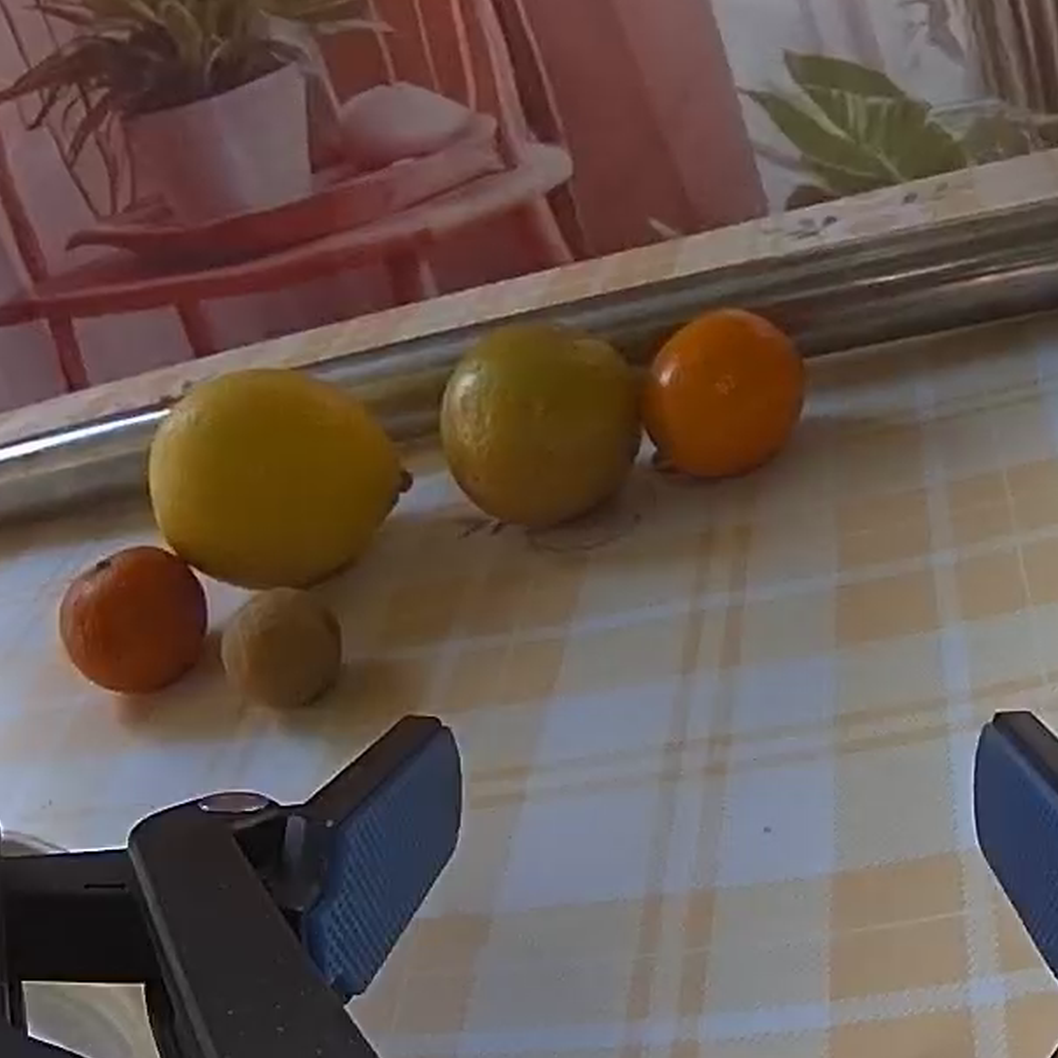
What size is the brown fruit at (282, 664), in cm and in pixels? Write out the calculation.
True size ≈ 2.5 cm
Edge pixels: (282, 592), (282, 710)
Apparent size = 710 - 592 = 118 px
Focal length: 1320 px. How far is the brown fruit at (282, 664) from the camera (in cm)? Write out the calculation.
Distance from the camera = focal length × true size / apparent size = 1320 × 2.5 / 118 = 28.0 cm
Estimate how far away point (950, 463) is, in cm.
28.9
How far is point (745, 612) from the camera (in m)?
0.262
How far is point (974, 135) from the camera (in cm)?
73.4
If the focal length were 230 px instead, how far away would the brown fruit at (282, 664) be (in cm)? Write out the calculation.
Distance from the camera = focal length × true size / apparent size = 230 × 2.5 / 118 = 4.9 cm
